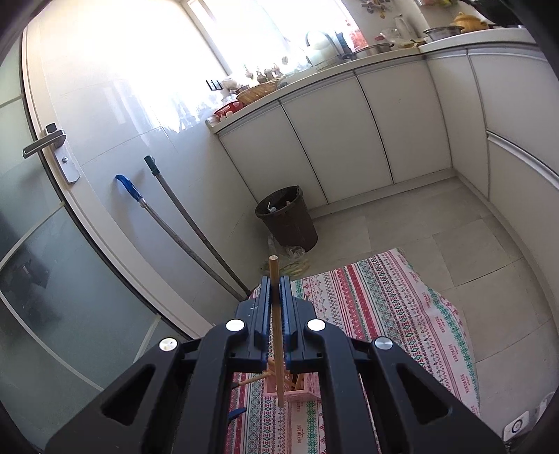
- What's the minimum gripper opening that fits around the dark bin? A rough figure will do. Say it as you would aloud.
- two hundred nine millimetres
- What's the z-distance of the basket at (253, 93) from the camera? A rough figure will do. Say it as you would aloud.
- nine hundred seventy-nine millimetres
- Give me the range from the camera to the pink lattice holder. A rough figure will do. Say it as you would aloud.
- two hundred eighty millimetres
